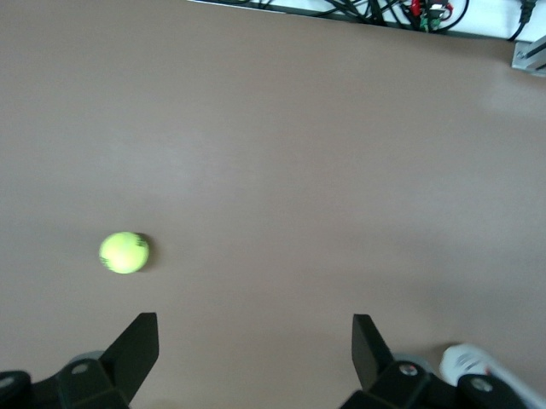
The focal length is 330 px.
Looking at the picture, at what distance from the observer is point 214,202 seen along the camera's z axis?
566 mm

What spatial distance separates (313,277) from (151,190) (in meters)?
0.316

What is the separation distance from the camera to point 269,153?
1.835 ft

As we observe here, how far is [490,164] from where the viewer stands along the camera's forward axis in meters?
0.545

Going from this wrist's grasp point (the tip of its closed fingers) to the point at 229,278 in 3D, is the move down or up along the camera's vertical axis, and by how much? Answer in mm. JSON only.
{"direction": "down", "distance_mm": 58}

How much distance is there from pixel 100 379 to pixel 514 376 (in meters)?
0.680

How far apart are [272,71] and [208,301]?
40.8cm

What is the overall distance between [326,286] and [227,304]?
17.3 cm

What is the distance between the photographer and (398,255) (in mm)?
556

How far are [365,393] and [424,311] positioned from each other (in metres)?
0.538

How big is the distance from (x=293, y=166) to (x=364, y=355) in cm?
44.9

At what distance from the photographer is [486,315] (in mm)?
553

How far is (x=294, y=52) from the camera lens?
1.811ft

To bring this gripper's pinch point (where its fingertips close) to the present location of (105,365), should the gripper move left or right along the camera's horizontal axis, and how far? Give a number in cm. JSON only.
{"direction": "left", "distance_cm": 4.8}

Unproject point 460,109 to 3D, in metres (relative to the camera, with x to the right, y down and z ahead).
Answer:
(0.306, -0.164, 0.544)

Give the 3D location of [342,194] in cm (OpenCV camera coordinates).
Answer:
(11.2, -2.3, 55.6)

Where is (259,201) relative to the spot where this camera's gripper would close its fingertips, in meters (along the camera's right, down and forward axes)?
(-0.017, -0.074, 0.398)

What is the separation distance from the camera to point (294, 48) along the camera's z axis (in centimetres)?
55.2

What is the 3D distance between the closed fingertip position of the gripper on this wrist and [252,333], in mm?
435

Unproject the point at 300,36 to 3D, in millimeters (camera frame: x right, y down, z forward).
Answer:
(42, -289, 551)

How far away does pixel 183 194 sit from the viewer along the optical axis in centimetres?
56.7

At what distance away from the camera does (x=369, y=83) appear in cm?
54.9
